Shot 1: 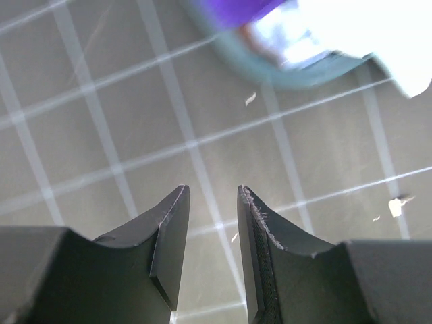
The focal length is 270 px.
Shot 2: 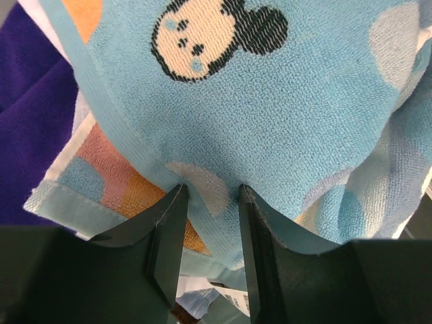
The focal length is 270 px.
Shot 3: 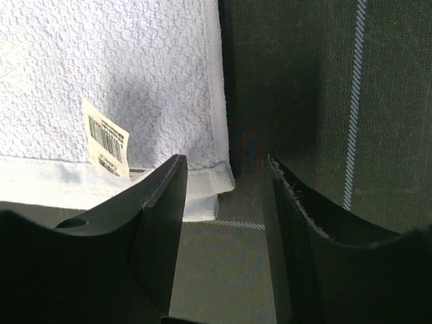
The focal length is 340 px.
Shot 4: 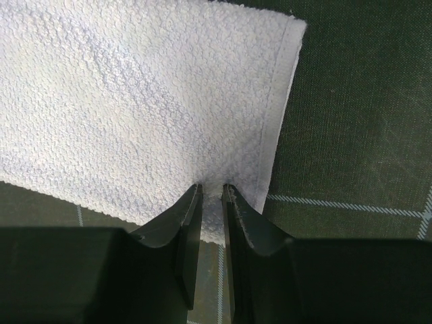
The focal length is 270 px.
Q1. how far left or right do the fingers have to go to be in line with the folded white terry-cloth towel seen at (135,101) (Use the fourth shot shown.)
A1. 1.7 in left

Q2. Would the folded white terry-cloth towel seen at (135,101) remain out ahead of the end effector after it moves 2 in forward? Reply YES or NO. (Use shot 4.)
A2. NO

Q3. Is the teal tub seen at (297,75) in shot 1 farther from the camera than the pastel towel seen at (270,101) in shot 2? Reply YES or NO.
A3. YES

